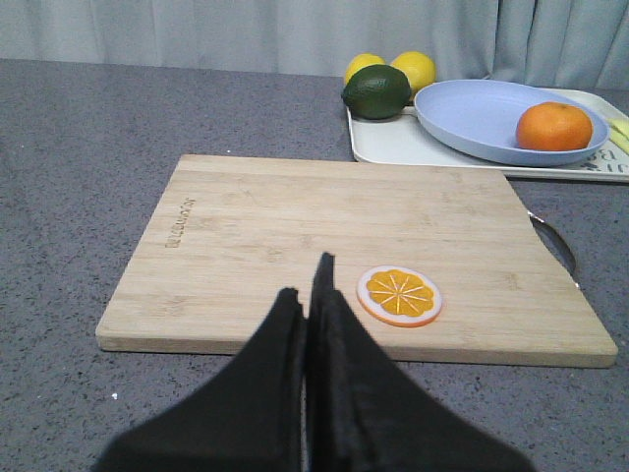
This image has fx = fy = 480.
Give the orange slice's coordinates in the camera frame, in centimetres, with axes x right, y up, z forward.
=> (5.7, -5.6, 33.1)
